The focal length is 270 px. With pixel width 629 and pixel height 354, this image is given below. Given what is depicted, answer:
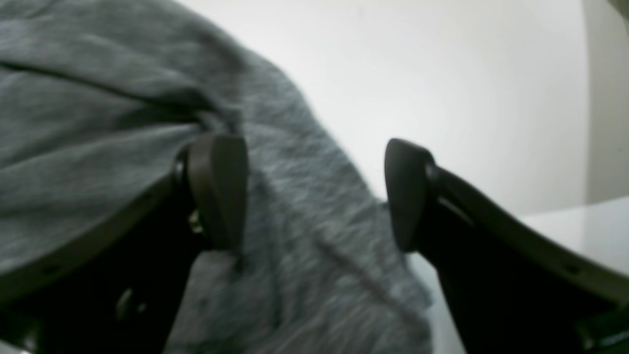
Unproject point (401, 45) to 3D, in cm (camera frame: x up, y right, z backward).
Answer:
(9.0, 5.8, -18.3)

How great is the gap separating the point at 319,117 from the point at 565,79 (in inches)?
8.49

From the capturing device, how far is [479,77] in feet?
0.639

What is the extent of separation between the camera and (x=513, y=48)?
0.681ft

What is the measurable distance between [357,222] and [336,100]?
3.04 inches

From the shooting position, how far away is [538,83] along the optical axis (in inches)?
8.17

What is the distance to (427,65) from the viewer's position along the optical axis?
186 millimetres

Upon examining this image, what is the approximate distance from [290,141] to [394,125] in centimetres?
7.4

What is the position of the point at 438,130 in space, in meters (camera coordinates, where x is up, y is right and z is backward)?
(0.031, 0.082, -0.179)

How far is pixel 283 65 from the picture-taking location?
16.1 centimetres

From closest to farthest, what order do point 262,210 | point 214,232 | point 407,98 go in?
point 214,232
point 262,210
point 407,98

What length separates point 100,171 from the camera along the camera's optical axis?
11.8cm

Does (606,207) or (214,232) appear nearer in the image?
(214,232)

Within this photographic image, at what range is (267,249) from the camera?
4.93 inches

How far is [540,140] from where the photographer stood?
7.79 inches

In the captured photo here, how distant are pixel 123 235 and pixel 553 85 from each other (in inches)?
11.39

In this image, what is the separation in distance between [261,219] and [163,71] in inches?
3.37

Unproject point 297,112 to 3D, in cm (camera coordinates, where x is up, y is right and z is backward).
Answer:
(3.3, -1.0, -13.9)

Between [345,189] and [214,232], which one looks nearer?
[214,232]

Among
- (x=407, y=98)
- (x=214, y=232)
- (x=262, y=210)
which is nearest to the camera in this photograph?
(x=214, y=232)

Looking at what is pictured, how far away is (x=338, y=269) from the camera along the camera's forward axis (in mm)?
129

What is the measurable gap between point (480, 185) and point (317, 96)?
12.3 centimetres

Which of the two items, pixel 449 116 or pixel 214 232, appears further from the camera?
pixel 449 116
